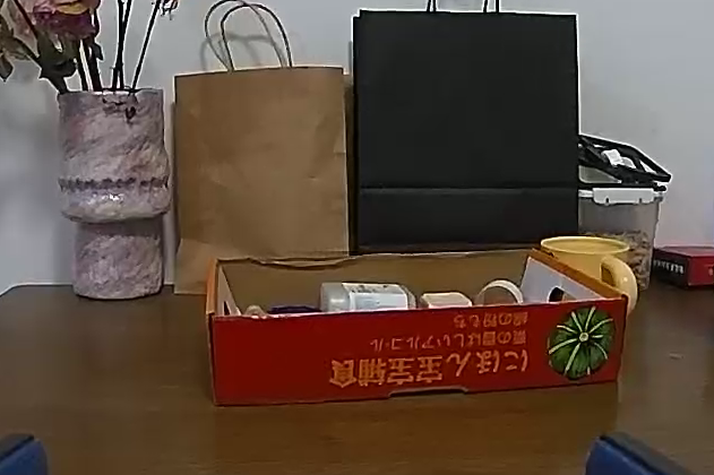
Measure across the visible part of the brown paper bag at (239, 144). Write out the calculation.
Physical span ≈ 20.9 cm
Edges: (174, 146), (345, 143)
Apparent span = √((345 − 174)² + (146 − 143)²) = 171 px
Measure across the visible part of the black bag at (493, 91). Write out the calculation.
Physical span ≈ 26.3 cm
Edges: (349, 95), (579, 89)
Apparent span = √((579 − 349)² + (95 − 89)²) = 230 px
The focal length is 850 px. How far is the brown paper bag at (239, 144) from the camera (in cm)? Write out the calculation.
Depth = focal length × physical span ÷ apparent span = 850 × 20.9 ÷ 171 = 103.9 cm
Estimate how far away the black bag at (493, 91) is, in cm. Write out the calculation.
Depth = focal length × physical span ÷ apparent span = 850 × 26.3 ÷ 230 = 97.2 cm
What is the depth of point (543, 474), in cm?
49.2
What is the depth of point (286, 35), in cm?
102.1
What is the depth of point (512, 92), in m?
0.93
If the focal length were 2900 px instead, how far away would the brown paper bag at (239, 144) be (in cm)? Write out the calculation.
Depth = focal length × physical span ÷ apparent span = 2900 × 20.9 ÷ 171 = 354.4 cm
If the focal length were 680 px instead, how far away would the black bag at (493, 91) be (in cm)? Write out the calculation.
Depth = focal length × physical span ÷ apparent span = 680 × 26.3 ÷ 230 = 77.8 cm
